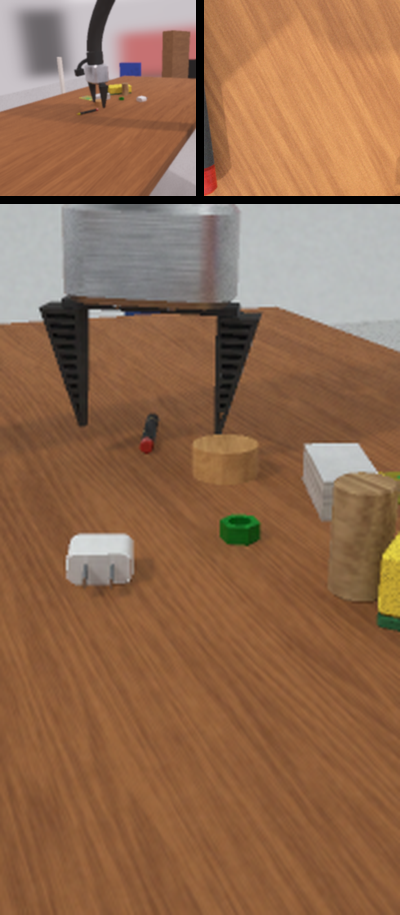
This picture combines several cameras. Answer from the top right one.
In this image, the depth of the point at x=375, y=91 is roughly 132 mm.
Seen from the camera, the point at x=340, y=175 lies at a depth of 136 mm.
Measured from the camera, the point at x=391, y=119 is 134 mm away.
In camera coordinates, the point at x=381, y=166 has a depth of 136 mm.
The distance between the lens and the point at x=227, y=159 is 131 mm.
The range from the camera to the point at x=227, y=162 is 131 mm.
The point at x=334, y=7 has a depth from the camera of 127 mm.
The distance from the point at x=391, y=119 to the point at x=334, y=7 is 39 mm.
